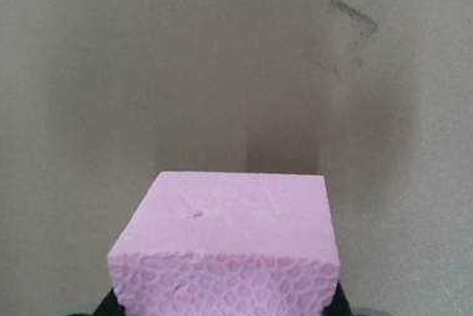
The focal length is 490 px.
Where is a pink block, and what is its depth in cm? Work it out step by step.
Location: (223, 262)
Edge pixels: (115, 292), (333, 292)
Size in the image = 333 - 115 = 218 px
Physical size ≈ 5.5 cm
Distance = focal length * physical size / size in the image = 490 * 5.5 / 218 = 12.4 cm
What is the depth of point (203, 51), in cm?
19.5
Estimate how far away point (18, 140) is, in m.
0.22
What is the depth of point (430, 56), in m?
0.18
